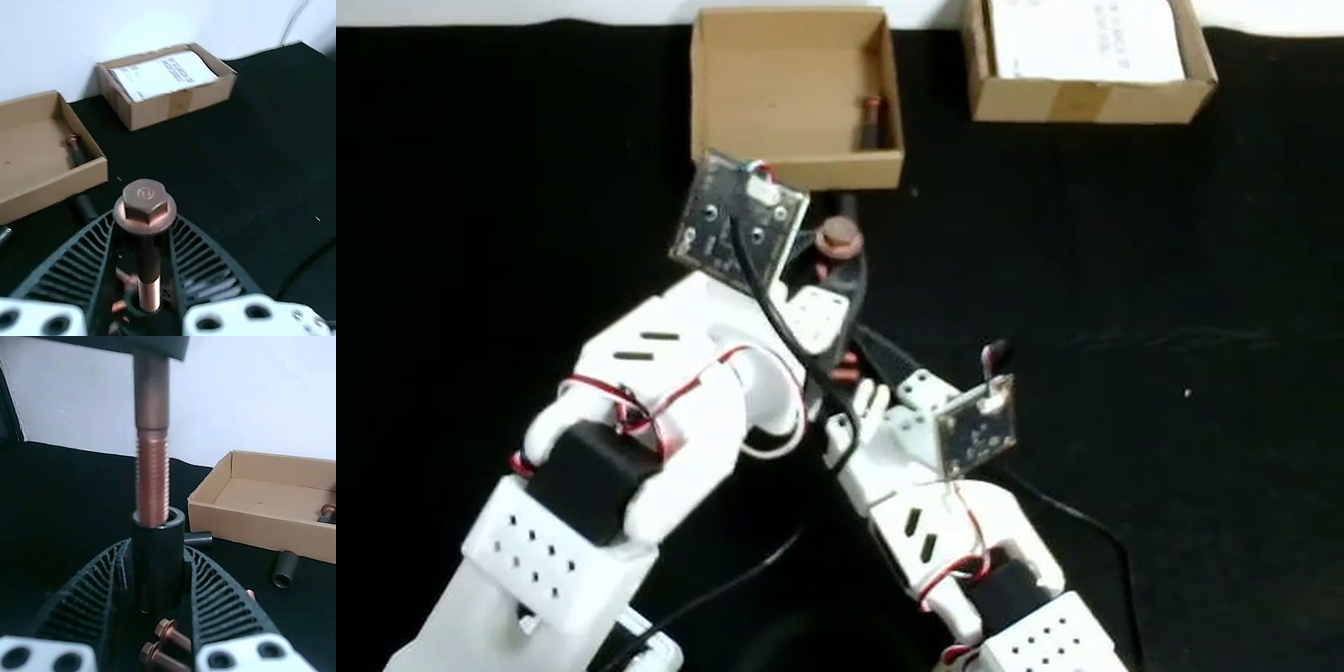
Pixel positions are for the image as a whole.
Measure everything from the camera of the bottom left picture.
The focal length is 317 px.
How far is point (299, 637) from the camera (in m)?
0.182
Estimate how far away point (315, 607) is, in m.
0.198
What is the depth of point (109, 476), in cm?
40.3
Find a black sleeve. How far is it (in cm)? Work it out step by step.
Pixel: (159, 566)
Edge pixels: (132, 560), (183, 560)
Apparent size = 183 − 132 = 51 px
Real size ≈ 1.8 cm
Distance = focal length × real size ÷ apparent size = 317 × 1.8 ÷ 51 = 11.2 cm
